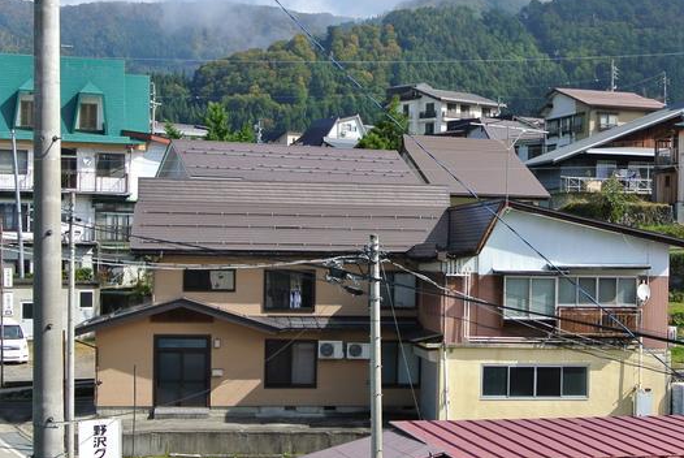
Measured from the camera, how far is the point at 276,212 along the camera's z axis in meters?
34.3

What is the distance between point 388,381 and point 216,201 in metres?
7.69

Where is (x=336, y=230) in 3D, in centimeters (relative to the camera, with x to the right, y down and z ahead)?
(-17, 7, 3429)

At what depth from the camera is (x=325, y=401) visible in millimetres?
31980

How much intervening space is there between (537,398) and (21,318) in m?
25.9

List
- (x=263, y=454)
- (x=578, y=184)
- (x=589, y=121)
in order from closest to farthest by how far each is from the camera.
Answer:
(x=263, y=454), (x=578, y=184), (x=589, y=121)

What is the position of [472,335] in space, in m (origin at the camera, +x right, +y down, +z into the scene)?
(3.47, 2.82, 28.96)

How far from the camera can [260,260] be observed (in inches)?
1281

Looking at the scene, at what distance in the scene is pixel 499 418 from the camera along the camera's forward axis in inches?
1128

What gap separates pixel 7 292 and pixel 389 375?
61.3ft

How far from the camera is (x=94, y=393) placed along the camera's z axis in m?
32.6

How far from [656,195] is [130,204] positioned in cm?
2751

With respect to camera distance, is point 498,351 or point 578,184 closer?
point 498,351

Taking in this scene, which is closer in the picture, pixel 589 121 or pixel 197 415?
pixel 197 415

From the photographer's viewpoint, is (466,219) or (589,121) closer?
(466,219)

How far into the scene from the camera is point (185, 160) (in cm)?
3762

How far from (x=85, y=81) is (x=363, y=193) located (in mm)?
25014

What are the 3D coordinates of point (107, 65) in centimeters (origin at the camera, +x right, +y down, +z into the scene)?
(-1172, -815, 5700)

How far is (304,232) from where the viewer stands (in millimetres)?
33864

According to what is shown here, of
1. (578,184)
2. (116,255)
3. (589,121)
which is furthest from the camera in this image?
(589,121)

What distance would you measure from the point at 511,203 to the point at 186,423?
10659 mm

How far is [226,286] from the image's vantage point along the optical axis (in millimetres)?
32421

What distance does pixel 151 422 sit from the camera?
30042 mm
